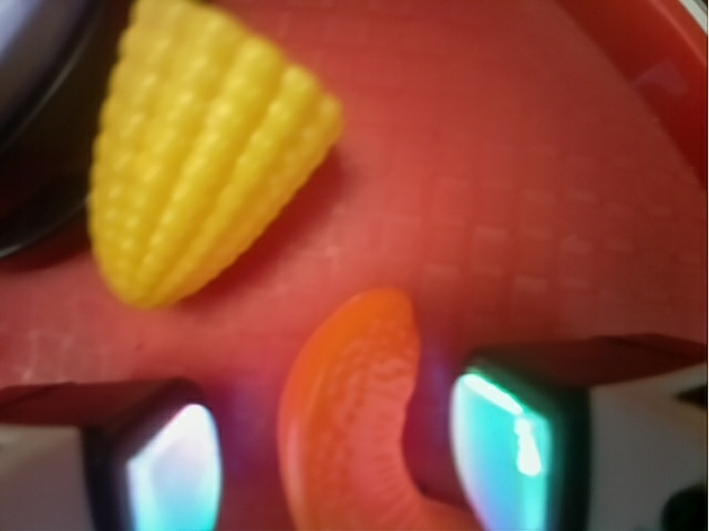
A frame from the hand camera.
In camera coordinates, the surface at (584, 49) has a depth of 7.0 cm.
Going straight from the surface at (351, 172) to the surface at (615, 322) covers 5.7 cm.
The distance from the camera to the surface at (615, 322) comes out to 6.5 cm.
The picture puts the surface at (143, 319) at a depth of 6.9 cm.
